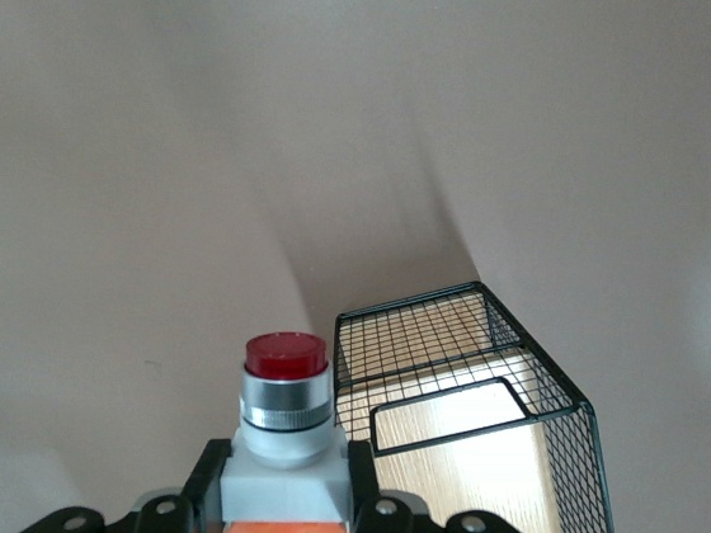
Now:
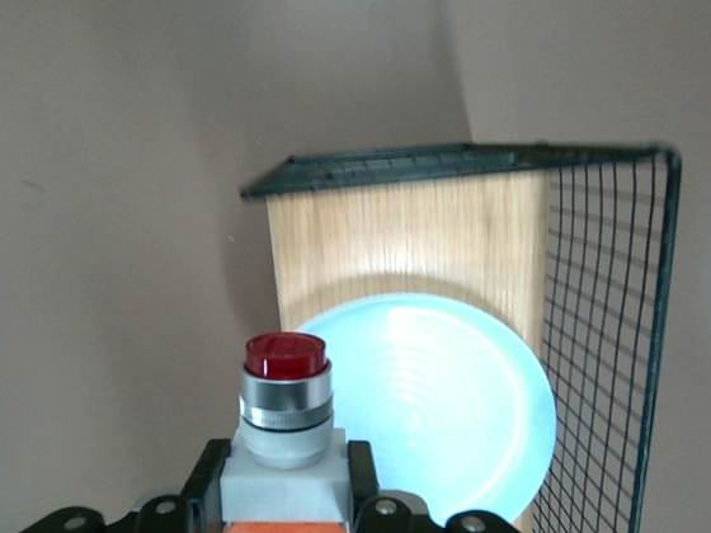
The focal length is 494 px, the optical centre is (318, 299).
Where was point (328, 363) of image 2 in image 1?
moved
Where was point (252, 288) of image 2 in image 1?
hidden
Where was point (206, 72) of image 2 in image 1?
[266, 266]
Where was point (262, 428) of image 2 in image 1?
moved
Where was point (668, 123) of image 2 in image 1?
[640, 238]
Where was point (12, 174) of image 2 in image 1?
[137, 358]
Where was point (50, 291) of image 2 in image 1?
[176, 433]
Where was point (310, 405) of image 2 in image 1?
moved
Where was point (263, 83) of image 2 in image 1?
[310, 266]
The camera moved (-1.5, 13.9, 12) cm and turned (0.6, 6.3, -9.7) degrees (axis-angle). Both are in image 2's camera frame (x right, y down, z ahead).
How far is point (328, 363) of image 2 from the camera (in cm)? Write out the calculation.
Match in image 1: it moved, so can't triangulate
Depth by eye ≈ 14.4 cm
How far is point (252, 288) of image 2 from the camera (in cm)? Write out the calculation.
Match in image 1: hidden, so can't triangulate
Depth by eye ≈ 44.4 cm
